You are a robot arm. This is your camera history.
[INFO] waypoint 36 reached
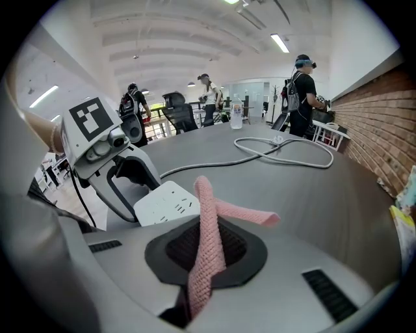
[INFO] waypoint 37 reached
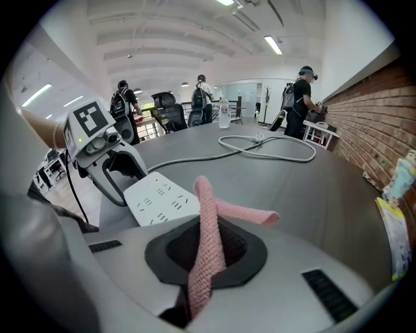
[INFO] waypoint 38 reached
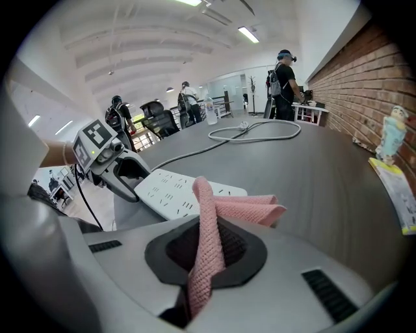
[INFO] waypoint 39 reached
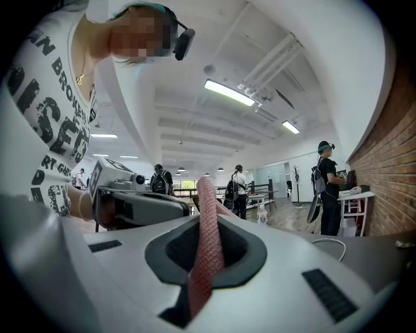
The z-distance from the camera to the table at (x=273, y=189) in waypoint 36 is 175 millimetres.
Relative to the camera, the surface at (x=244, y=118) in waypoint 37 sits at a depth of 5038 millimetres.
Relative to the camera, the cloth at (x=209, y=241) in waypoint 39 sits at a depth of 70 millimetres.
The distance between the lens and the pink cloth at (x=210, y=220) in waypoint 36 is 82 millimetres.
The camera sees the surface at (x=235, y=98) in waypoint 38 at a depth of 4731 millimetres.
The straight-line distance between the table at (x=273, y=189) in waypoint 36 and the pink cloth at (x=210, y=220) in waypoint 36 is 159 millimetres.
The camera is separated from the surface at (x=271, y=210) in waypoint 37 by 141 millimetres.
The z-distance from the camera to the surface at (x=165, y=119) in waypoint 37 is 1187 millimetres.
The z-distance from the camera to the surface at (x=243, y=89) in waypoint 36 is 4351 millimetres.
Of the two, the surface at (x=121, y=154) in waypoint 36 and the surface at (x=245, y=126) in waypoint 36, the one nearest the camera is the surface at (x=121, y=154) in waypoint 36.
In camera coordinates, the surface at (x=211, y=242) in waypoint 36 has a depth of 67 millimetres.
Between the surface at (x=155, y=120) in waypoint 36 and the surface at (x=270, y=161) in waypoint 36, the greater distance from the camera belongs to the surface at (x=155, y=120) in waypoint 36.
